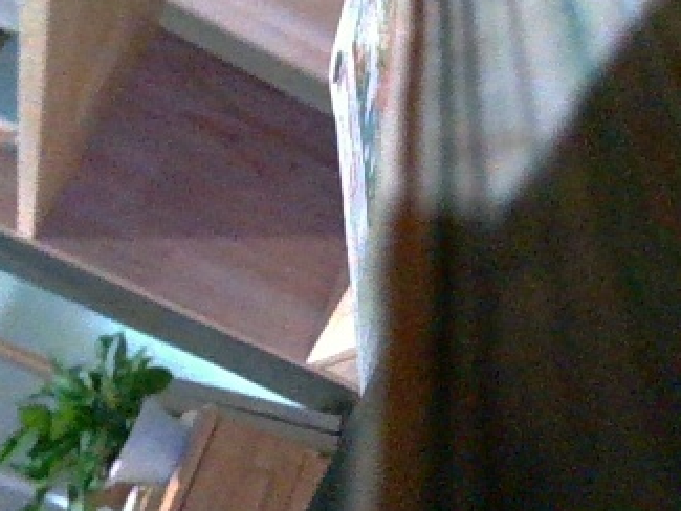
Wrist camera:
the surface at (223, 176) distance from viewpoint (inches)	40.2
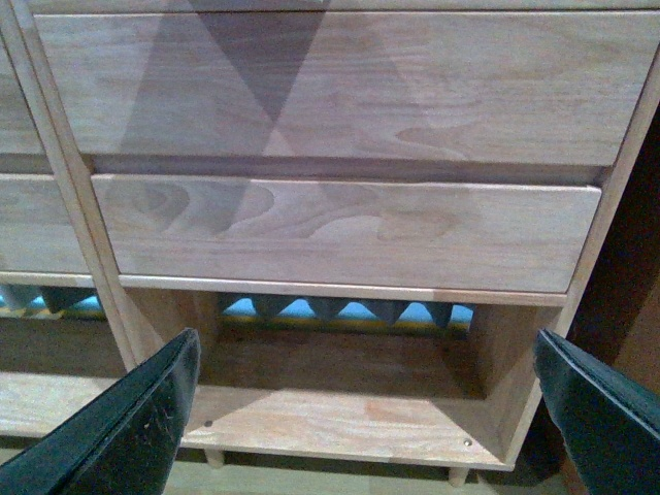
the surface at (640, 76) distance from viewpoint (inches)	13.4
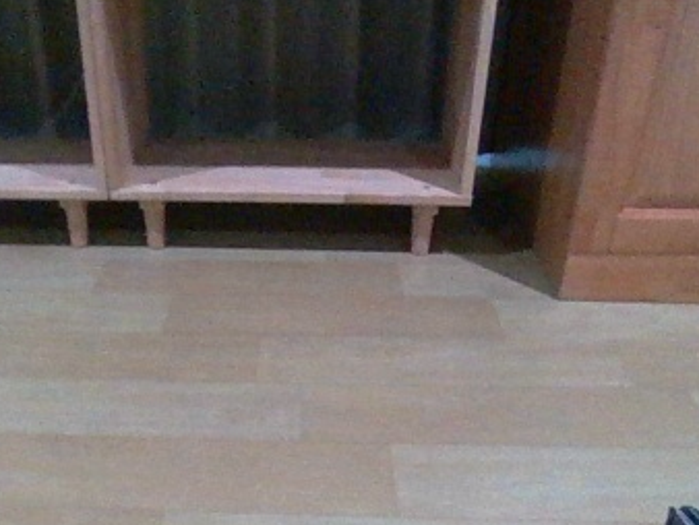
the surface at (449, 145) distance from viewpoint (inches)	60.3
